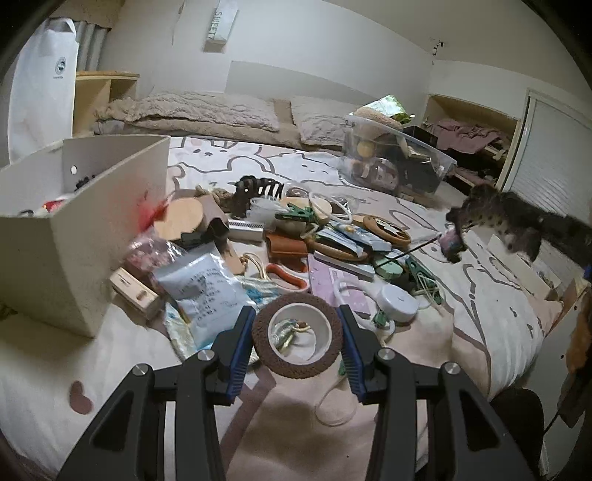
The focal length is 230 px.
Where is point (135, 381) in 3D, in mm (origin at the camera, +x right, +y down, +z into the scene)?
(-54, 44, 54)

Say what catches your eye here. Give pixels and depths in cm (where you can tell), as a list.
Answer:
- tan leather pouch [287, 244]: 26.9 cm
- lilac flat pack [340, 283]: 25.6 cm
- white core [297, 335]: 19.0 cm
- white open cardboard box [74, 237]
- round wooden panda coaster [387, 228]: 37.6 cm
- pale blue printed foil pouch [205, 292]: 17.6 cm

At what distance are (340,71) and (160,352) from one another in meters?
1.548

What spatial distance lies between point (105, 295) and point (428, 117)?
1966 mm

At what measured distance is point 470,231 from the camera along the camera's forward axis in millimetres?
585

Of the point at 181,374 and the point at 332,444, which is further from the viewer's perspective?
the point at 332,444

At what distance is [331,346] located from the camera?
95 millimetres

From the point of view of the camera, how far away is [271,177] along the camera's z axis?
527mm

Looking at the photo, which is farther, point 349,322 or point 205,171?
point 205,171

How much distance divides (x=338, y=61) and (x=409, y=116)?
0.893 metres

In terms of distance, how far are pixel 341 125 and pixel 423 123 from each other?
95.0 cm

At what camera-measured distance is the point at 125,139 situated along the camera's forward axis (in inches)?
10.86

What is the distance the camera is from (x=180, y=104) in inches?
27.23

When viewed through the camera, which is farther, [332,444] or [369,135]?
[369,135]

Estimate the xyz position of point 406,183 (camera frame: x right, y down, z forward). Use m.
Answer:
(0.359, -0.224, 0.639)

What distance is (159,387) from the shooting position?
59mm

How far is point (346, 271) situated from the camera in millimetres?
280

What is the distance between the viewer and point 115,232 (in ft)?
0.549
